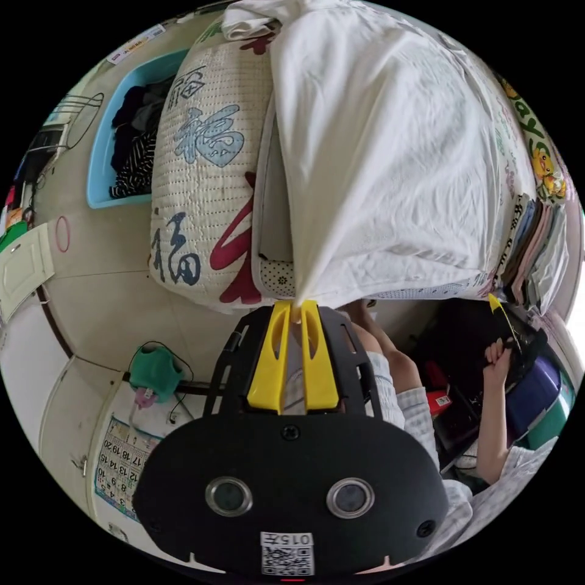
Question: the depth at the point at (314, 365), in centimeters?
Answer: 7.5 cm

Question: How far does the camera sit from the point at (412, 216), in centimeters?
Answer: 17.4 cm

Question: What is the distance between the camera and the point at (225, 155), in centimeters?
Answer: 13.2 cm

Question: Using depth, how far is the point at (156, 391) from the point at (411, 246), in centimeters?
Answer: 121.1 cm

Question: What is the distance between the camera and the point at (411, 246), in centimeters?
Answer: 19.5 cm

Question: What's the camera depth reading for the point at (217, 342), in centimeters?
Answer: 88.0 cm

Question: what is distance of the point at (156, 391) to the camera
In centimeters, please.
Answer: 68.1 cm

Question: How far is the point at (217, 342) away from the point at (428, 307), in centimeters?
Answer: 148.6 cm

